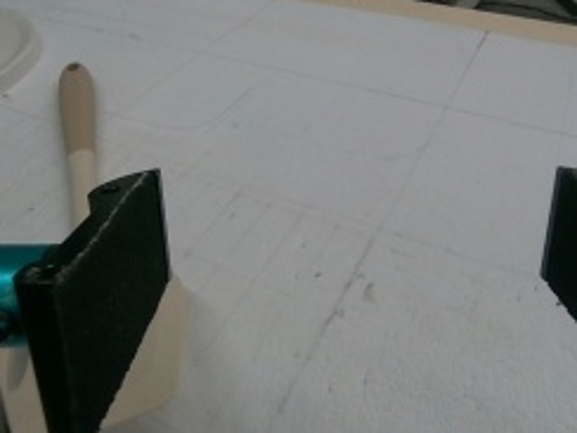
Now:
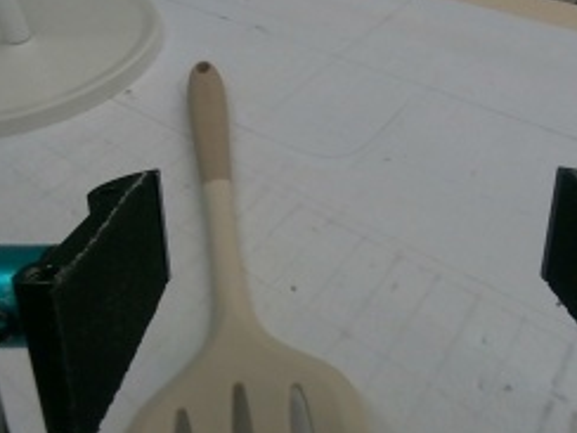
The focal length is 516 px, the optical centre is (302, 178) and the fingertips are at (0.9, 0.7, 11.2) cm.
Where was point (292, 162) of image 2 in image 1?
[151, 135]
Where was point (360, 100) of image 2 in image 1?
[217, 84]
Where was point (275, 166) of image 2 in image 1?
[136, 140]
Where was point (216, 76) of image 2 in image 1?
[85, 74]
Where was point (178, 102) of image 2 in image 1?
[51, 99]
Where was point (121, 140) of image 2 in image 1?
out of view
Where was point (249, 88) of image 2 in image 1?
[119, 83]
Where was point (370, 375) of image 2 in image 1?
[205, 280]
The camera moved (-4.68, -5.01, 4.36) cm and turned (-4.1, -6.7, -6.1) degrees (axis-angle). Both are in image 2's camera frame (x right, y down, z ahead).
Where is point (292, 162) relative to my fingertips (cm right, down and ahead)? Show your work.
In image 1: (151, 135)
Lens distortion: small
Without the rotation = (151, 135) rotated by (4.1, 6.7, 6.1) degrees = (221, 87)
Disparity in y = 87 − 162 = -75 px
Pixels from centre = 87 − 178 = -91 px
Depth = (focal length × move down − pixels from centre × move ahead) ÷ disparity = (516 × (-5.01) − (-91) × 4.36) ÷ (-75) = (-2585.16 − (-396.76)) ÷ (-75) = -2188.4 ÷ (-75) = 29.2 cm
Right of the camera = (x − centre x) × depth ÷ focal length = (292 − 302) × 29.2 ÷ 516 = -0.6 cm
Down from the camera = (y − centre y) × depth ÷ focal length = (162 − 178) × 29.2 ÷ 516 = -0.9 cm
Offset = (right, down, depth) − fingertips = (-0.6, -0.9, 29.2) − (0.9, 0.7, 11.2) = (-1.5, -1.6, 18.0) cm
Would the fingertips close on that exact spot? no
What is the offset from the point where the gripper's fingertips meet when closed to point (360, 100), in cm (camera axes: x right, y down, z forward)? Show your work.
In image 1: (217, 84)
Lens distortion: small
Without the rotation = (217, 84) rotated by (4.1, 6.7, 6.1) degrees = (290, 41)
Disparity in x = 290 − 360 = -70 px
Pixels from centre = 290 − 302 = -12 px
Depth = (focal length × move right − pixels from centre × move ahead) ÷ disparity = (516 × (-4.68) − (-12) × 4.36) ÷ (-70) = (-2414.88 − (-52.32)) ÷ (-70) = -2362.56 ÷ (-70) = 33.8 cm
Right of the camera = (x − centre x) × depth ÷ focal length = (360 − 302) × 33.8 ÷ 516 = 3.8 cm
Down from the camera = (y − centre y) × depth ÷ focal length = (100 − 178) × 33.8 ÷ 516 = -5.1 cm
Offset = (right, down, depth) − fingertips = (3.8, -5.1, 33.8) − (0.9, 0.7, 11.2) = (2.9, -5.8, 22.6) cm
Would the fingertips close on that exact spot? no
